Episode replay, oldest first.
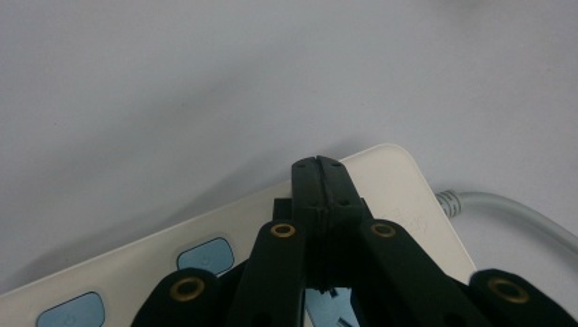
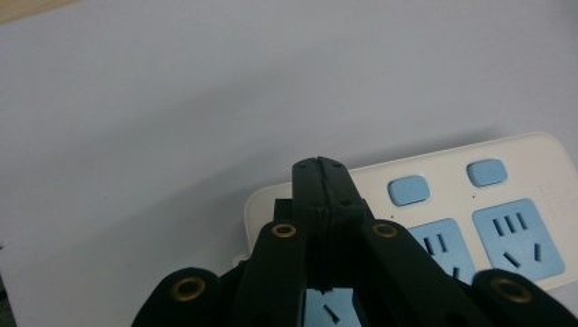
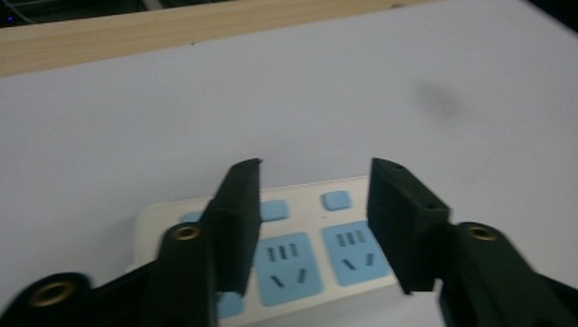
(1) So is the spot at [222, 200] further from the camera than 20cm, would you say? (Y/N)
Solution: N
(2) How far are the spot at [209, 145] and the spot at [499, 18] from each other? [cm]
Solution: 49.9
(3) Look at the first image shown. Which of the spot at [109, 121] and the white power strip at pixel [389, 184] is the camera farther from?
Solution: spot at [109, 121]
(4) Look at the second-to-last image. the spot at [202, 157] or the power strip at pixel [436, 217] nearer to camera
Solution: power strip at pixel [436, 217]
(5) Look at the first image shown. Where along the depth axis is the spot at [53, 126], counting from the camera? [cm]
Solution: 13.7
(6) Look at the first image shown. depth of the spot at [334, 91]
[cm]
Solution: 16.6
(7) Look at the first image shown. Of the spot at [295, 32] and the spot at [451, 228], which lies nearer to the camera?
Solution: spot at [451, 228]
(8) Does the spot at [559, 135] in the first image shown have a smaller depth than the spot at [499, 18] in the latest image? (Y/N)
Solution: Y
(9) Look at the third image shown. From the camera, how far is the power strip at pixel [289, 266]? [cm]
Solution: 15.9
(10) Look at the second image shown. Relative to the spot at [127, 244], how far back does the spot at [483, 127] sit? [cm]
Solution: 4.1
